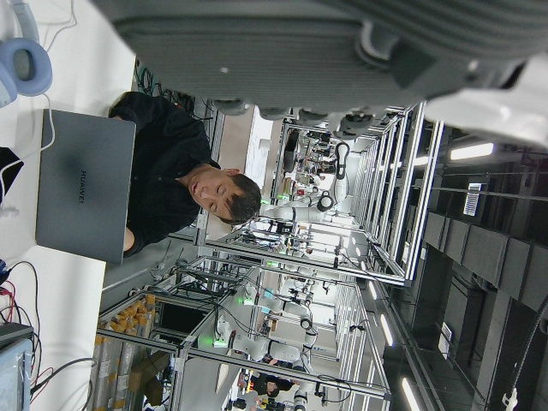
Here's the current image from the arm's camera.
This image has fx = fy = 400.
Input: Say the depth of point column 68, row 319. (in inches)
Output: 40.2 inches
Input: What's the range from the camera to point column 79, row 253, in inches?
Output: 35.5 inches
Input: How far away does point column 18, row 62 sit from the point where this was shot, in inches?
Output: 29.6 inches
